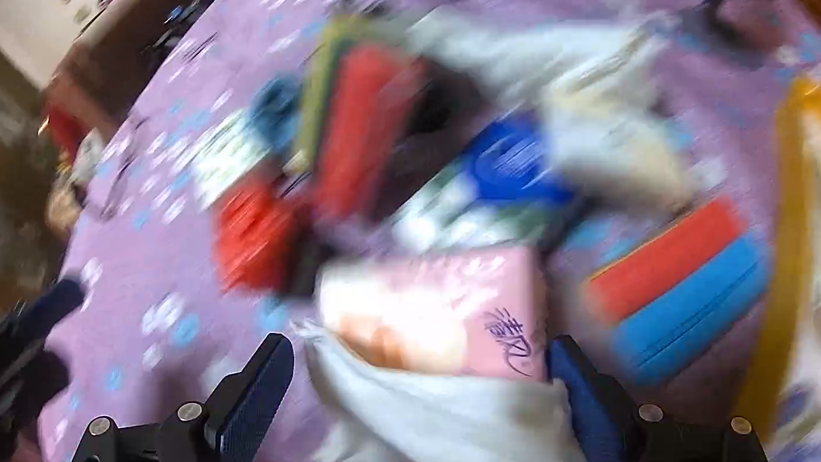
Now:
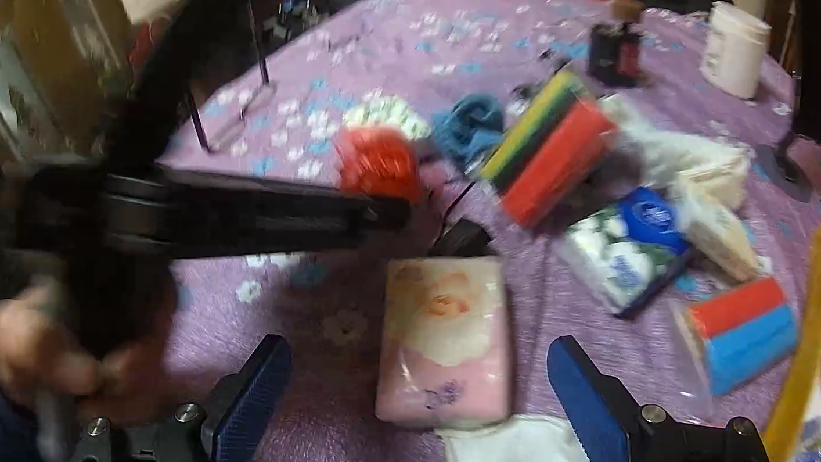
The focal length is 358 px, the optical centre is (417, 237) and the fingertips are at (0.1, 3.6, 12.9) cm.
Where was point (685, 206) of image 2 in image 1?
[553, 136]
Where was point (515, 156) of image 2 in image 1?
[313, 142]
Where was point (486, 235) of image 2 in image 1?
[316, 238]
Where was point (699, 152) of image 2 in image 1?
[570, 50]
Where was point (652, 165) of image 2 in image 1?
[506, 85]
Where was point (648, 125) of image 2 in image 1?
[489, 34]
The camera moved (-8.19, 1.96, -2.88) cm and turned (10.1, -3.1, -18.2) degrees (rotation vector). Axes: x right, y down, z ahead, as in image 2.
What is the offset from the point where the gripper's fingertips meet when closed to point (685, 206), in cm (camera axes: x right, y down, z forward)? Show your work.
Match in image 1: (553, 136)
Lens distortion: too large to triangulate
Depth by eye ≈ 15.5 cm
Right of the camera ≈ 14.7 cm
Down from the camera ≈ -1.7 cm
Offset = (right, down, depth) − fingertips = (14.7, -1.7, 15.5) − (0.1, 3.6, 12.9) = (14.6, -5.3, 2.6) cm
Is that point where the fingertips would close? no
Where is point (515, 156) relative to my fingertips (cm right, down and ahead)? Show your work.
Match in image 1: (313, 142)
Lens distortion: small
Corrected for the turn = (313, 142) rotated by (-10.1, 3.1, 18.2) degrees = (360, 184)
Disparity in x = 360 − 515 = -155 px
Pixels from centre = 360 − 417 = -57 px
Depth = (focal length × move right − pixels from centre × move ahead) / disparity = (358 × (-8.19) − (-57) × (-2.88)) / (-155) = (-2932.02 − 164.16) / (-155) = -3096.18 / (-155) = 20.0 cm
Right of the camera ≈ 5.7 cm
Down from the camera ≈ -4.8 cm
Offset = (right, down, depth) − fingertips = (5.7, -4.8, 20.0) − (0.1, 3.6, 12.9) = (5.6, -8.4, 7.1) cm
Is that point where the fingertips would close? no
